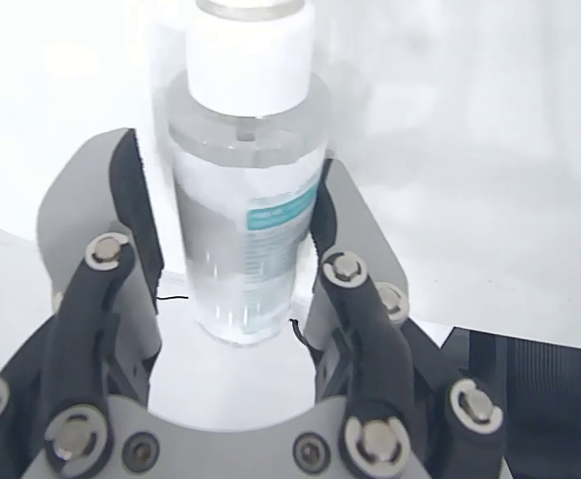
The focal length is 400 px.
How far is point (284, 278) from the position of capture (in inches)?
5.06

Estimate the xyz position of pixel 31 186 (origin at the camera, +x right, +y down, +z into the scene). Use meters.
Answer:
(-0.104, -0.020, 0.147)

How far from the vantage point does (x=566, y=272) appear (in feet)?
0.50

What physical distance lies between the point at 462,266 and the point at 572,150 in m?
0.06

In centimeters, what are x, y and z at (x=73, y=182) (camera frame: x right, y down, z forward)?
(-5.7, -1.4, 9.9)

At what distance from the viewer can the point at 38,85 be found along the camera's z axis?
0.354 ft

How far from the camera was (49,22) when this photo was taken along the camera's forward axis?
0.300 feet

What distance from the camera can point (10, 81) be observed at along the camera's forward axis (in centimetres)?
10.7

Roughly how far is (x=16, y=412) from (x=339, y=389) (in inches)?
2.24

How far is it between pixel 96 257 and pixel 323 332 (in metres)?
0.05

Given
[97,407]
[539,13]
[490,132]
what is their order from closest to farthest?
[97,407], [539,13], [490,132]

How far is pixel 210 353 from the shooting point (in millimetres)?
1663

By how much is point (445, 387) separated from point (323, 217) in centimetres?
5.0

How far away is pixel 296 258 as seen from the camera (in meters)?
0.13

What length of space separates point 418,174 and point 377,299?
2.01 inches

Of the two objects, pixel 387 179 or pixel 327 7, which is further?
pixel 387 179

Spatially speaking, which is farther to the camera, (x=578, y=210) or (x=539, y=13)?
(x=578, y=210)

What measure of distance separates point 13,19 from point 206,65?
64 millimetres

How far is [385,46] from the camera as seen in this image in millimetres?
93

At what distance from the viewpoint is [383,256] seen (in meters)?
0.10

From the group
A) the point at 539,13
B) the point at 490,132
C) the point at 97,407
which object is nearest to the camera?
the point at 97,407

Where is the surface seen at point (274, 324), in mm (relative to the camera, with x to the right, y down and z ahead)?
(-6, 29, 144)

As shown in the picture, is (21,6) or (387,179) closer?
(21,6)
